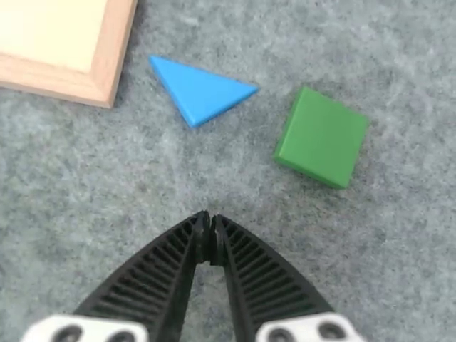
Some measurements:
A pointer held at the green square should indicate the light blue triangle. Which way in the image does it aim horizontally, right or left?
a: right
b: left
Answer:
b
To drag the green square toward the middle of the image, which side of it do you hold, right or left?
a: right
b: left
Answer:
b
